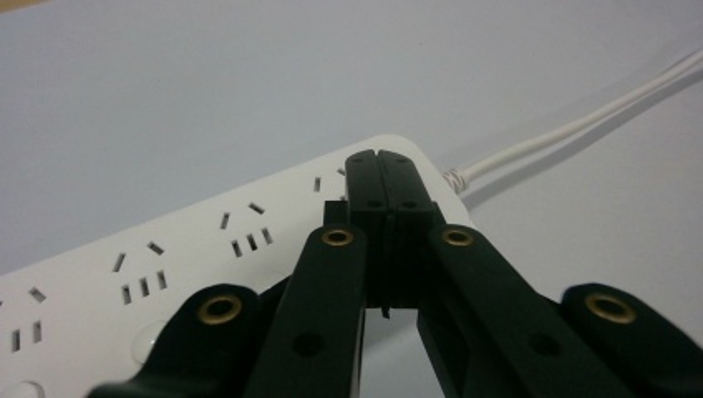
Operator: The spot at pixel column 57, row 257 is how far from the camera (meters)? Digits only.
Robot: 0.141
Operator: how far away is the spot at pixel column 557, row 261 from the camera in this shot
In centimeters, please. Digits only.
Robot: 18.0
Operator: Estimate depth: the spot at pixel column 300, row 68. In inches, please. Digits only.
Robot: 10.3
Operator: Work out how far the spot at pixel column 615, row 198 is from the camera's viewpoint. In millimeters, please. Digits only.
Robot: 201
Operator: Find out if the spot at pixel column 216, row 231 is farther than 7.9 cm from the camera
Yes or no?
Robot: yes
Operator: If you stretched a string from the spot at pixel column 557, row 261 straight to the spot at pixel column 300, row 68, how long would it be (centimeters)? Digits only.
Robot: 20.5
